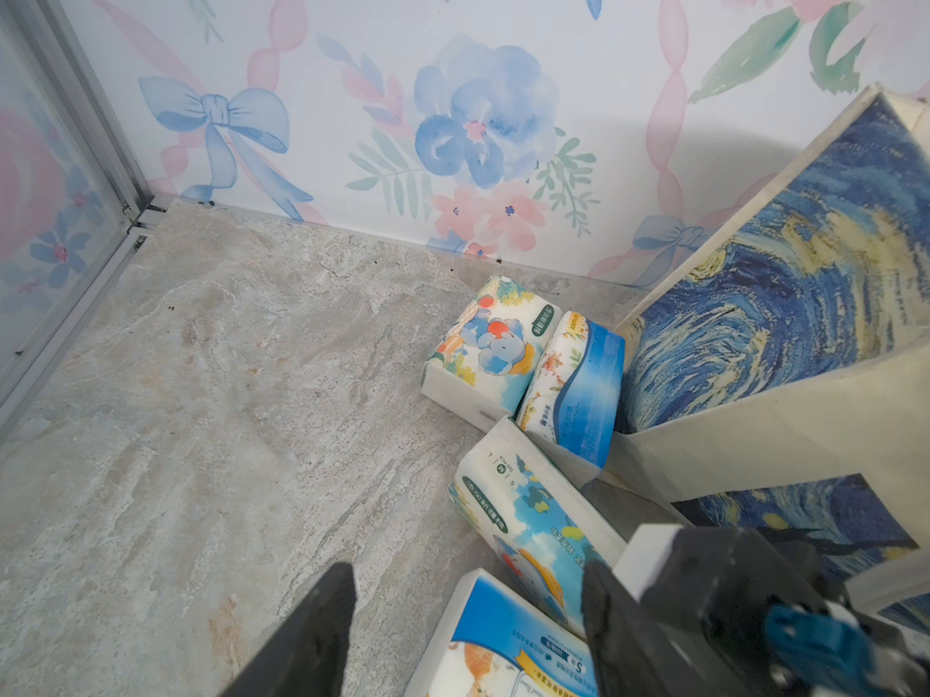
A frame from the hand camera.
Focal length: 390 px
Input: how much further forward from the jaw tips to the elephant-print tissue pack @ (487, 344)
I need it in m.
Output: 0.269 m
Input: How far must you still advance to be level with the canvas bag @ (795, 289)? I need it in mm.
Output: 168 mm
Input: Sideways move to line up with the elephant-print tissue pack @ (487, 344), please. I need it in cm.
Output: right by 1.6 cm
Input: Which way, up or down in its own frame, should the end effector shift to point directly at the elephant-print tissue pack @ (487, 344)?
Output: down
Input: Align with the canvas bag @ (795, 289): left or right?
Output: right
